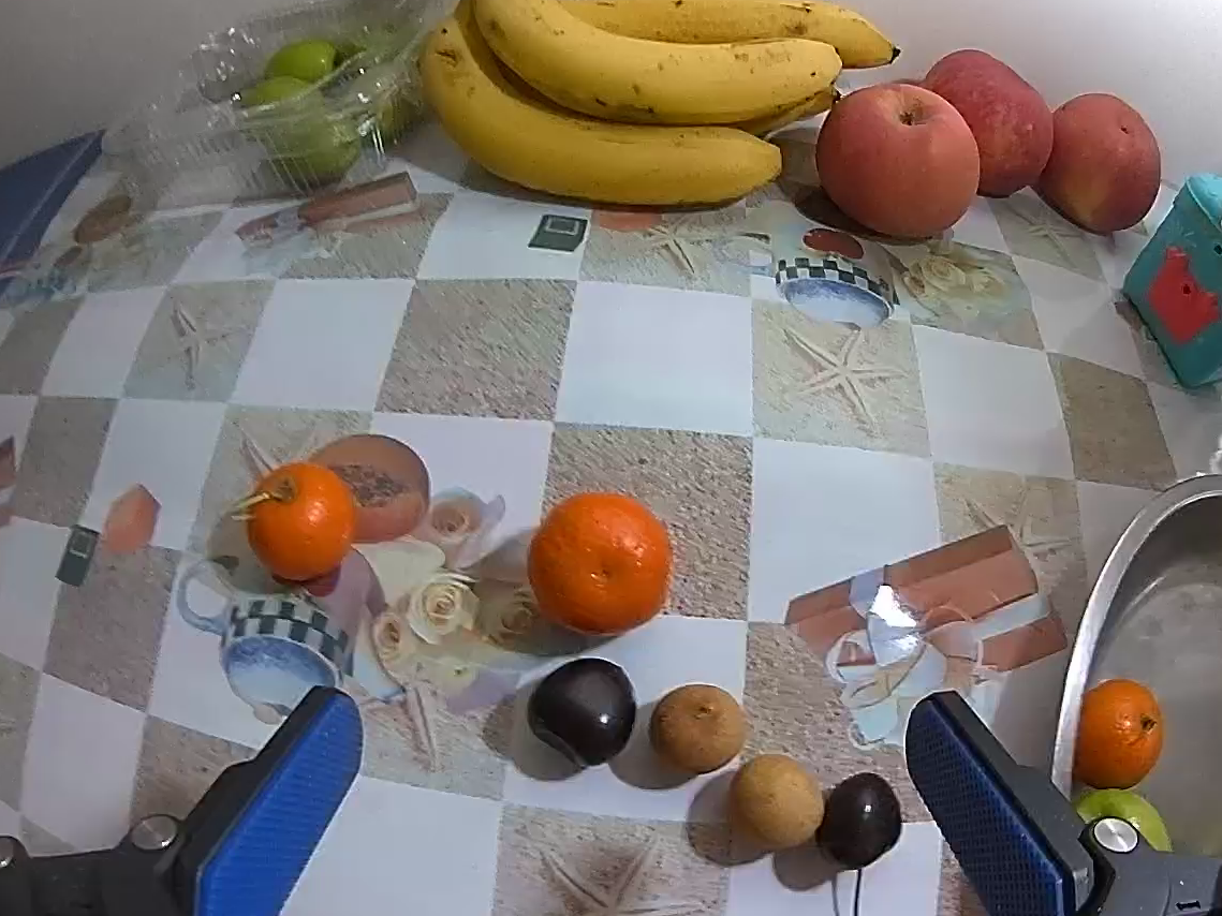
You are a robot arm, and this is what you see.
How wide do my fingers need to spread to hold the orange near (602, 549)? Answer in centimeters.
3.8 cm
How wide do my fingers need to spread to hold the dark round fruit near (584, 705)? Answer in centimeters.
2.7 cm
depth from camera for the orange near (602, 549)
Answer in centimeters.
17.0 cm
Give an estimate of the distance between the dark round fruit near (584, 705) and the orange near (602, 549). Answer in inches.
1.6 in
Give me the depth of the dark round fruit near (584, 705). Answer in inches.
6.5 in
